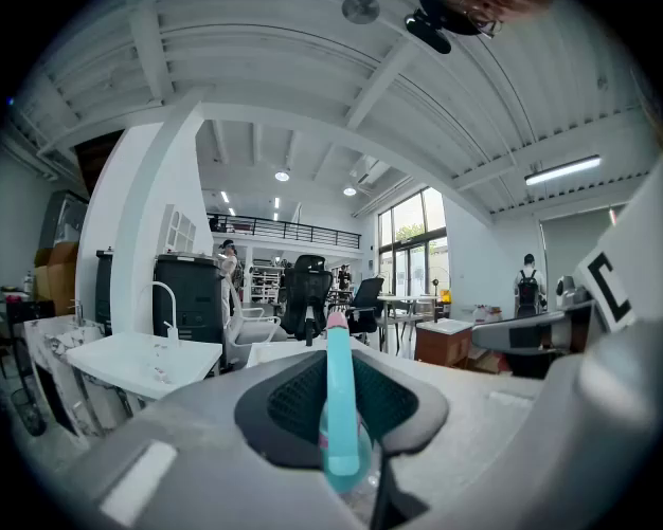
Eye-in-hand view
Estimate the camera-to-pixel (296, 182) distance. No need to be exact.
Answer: Around 6.0 meters
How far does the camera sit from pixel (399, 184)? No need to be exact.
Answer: Around 4.6 meters
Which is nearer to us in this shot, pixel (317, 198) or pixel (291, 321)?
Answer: Pixel (291, 321)
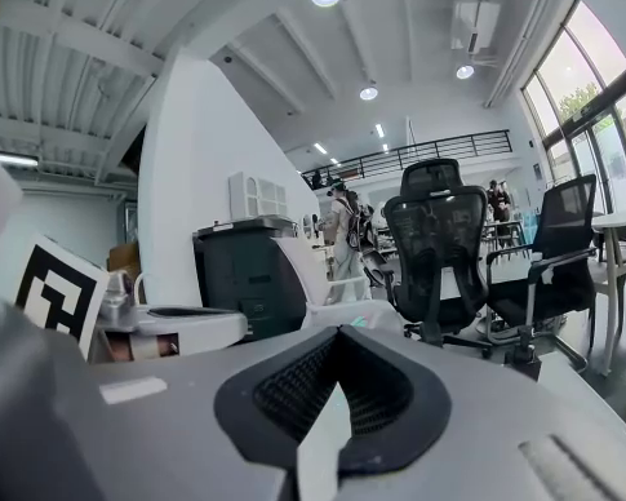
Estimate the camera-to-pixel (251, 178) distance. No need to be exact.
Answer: Around 2.5 meters
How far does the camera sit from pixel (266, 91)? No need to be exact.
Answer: Around 4.9 meters
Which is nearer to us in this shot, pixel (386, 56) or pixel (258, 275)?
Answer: Pixel (258, 275)
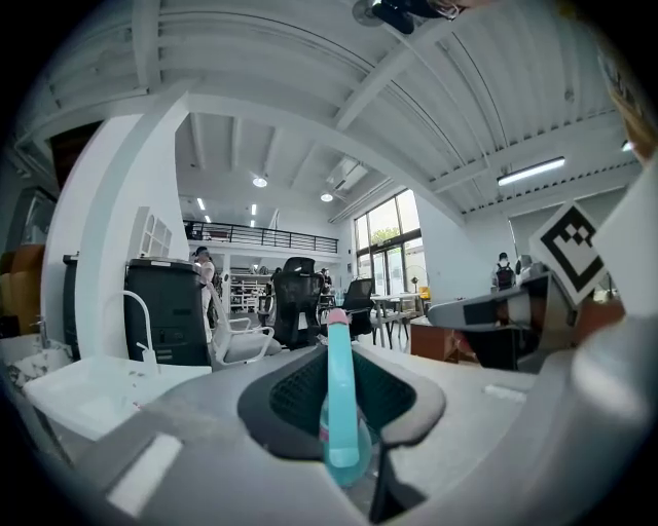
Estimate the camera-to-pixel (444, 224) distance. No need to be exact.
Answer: Around 3.4 meters
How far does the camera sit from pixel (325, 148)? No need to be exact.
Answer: Around 4.1 meters
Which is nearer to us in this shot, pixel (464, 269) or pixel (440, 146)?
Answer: Pixel (440, 146)
